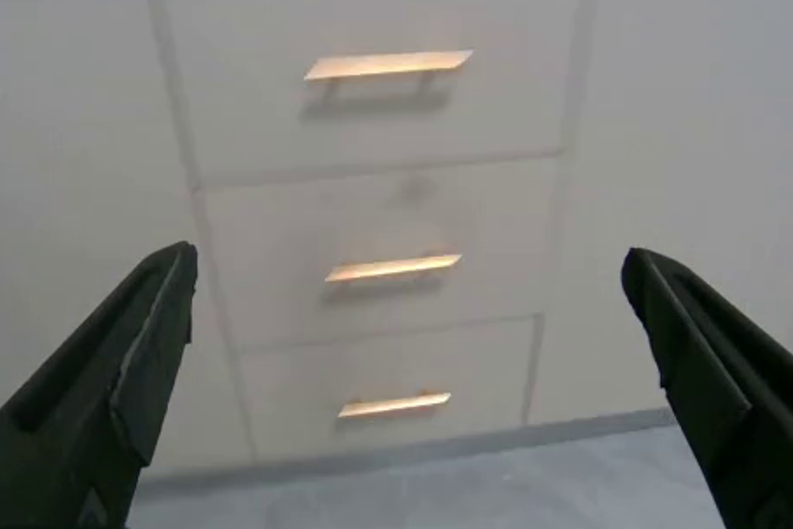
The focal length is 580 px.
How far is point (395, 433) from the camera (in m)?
0.837
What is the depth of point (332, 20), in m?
0.535
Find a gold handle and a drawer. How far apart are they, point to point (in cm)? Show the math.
Gold handle: pixel (348, 67), depth ~ 55.7 cm
Drawer: pixel (266, 18), depth ~ 52.5 cm
Offset in the image plane ~ 8.1 cm
Depth offset = 55.7 - 52.5 = 3.2 cm
Straight-line distance = sqrt(offset in the image plane**2 + depth offset**2) = sqrt(8.1**2 + 3.2**2) = 8.7 cm
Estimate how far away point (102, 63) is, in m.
0.523
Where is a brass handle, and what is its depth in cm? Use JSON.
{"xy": [414, 266], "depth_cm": 67.8}
